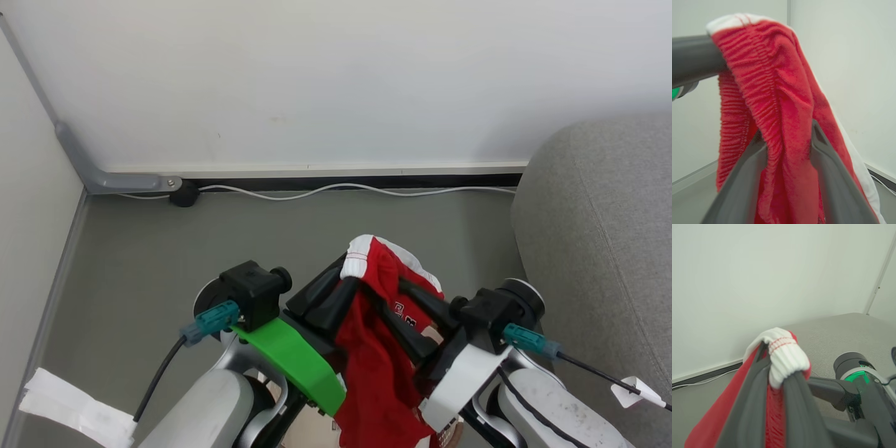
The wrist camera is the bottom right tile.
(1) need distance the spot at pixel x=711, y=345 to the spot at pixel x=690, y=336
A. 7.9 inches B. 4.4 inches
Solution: B
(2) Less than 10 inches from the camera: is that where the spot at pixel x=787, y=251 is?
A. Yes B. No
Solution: B
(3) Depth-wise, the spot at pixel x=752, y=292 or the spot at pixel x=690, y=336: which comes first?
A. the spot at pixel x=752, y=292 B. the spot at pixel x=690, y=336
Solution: B
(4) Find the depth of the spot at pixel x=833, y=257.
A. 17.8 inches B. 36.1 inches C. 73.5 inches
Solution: B
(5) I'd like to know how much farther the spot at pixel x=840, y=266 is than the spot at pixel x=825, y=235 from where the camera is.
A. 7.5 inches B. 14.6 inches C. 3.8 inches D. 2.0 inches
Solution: A
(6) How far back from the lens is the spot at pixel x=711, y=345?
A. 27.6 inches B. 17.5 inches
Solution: A
